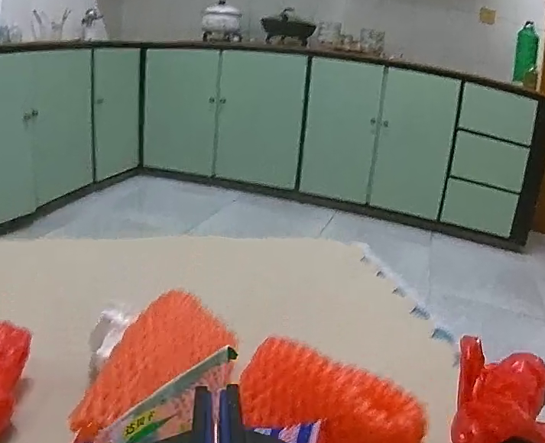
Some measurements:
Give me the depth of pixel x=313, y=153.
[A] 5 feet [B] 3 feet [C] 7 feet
[C] 7 feet
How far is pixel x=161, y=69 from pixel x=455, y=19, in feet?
5 feet
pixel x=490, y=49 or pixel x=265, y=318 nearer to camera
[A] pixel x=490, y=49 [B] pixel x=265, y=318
[B] pixel x=265, y=318
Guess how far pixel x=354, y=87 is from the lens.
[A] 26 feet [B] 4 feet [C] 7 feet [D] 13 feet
[C] 7 feet
